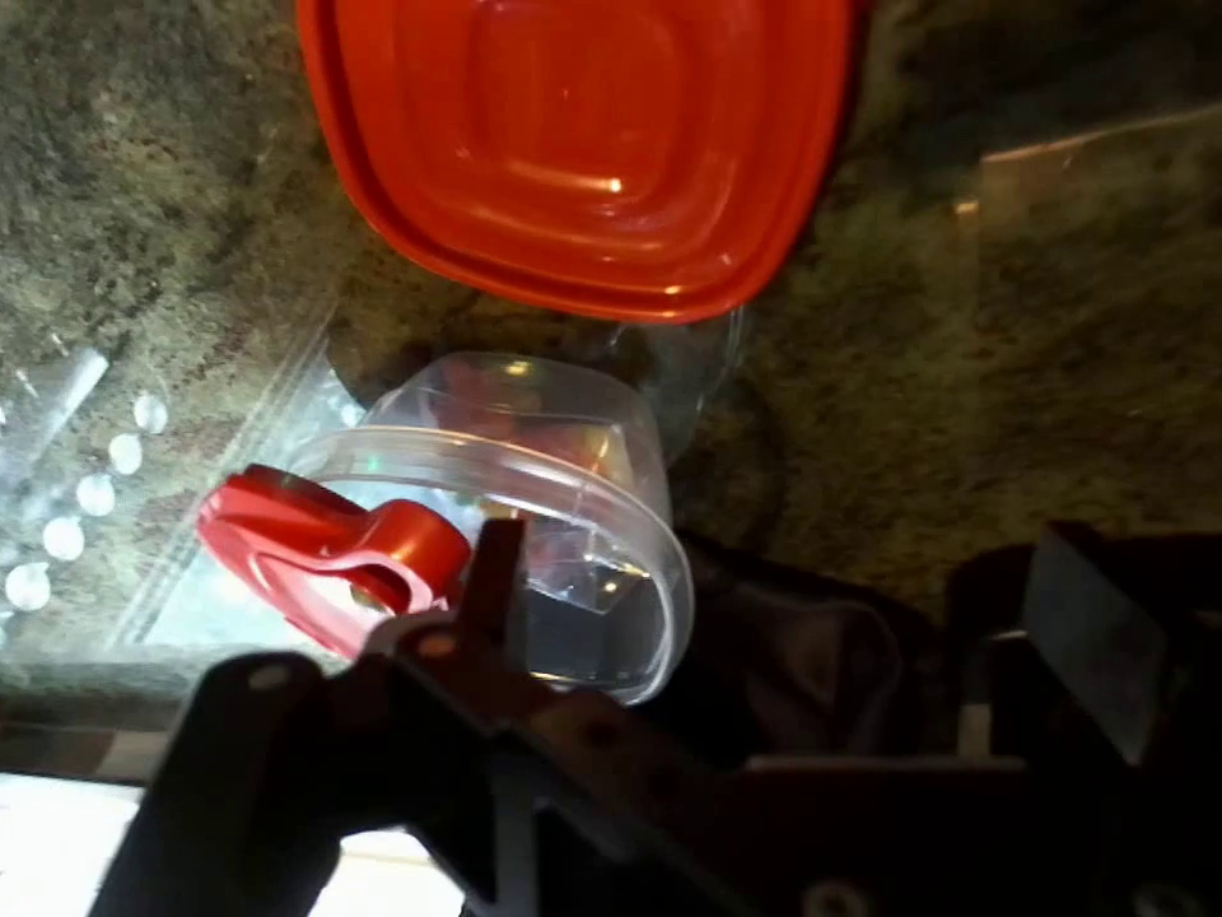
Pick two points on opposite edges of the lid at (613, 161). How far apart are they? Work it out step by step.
Real size: about 16.1 cm
Edges: (334, 161), (829, 161)
Apparent size = 829 - 334 = 495 px
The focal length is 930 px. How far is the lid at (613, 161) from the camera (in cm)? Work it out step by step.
Depth = focal length * real size / apparent size = 930 * 16.1 / 495 = 30.2 cm
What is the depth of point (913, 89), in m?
0.261
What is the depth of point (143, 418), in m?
0.497
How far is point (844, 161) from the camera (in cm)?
28.3
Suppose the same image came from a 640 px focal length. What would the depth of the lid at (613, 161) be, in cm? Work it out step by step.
Depth = focal length * real size / apparent size = 640 * 16.1 / 495 = 20.8 cm
